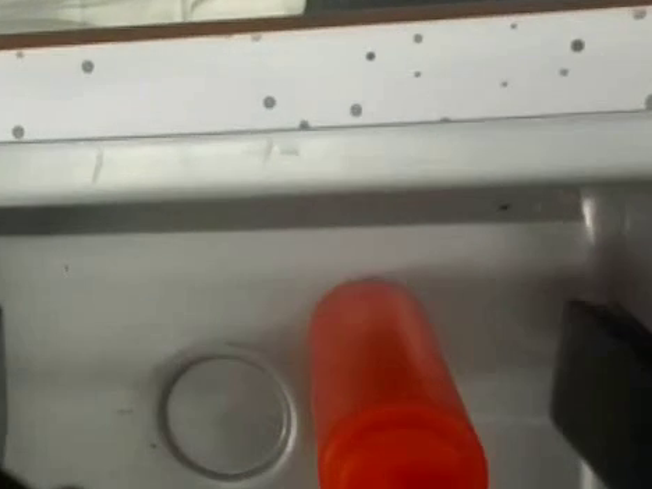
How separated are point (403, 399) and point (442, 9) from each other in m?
0.079

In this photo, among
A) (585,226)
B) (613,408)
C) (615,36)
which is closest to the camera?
(613,408)

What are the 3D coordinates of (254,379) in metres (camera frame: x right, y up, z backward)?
(-0.020, -0.037, -0.281)

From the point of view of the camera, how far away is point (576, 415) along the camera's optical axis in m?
0.169

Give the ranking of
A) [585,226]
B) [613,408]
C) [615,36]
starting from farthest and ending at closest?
[585,226] > [615,36] > [613,408]

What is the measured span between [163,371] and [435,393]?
0.098 m

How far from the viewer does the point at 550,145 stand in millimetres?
212

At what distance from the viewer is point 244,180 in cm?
21.6

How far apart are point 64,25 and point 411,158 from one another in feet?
0.554

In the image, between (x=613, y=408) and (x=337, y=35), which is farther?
(x=337, y=35)

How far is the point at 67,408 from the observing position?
0.283 m

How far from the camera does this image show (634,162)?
212mm

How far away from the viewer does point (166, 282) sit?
27.8 cm

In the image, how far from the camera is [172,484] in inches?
11.19

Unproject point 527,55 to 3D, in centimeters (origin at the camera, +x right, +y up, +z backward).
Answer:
(3.8, 3.7, -21.0)

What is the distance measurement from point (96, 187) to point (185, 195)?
2.0 centimetres

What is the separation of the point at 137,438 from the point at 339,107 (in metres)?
0.122

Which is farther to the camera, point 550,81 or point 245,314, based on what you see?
point 245,314

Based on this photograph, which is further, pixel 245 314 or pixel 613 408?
pixel 245 314

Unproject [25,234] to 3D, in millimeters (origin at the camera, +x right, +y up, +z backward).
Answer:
(-84, 3, -278)

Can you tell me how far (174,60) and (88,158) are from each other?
2.8 centimetres

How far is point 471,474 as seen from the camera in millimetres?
192

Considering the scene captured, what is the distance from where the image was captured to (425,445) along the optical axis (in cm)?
19.1
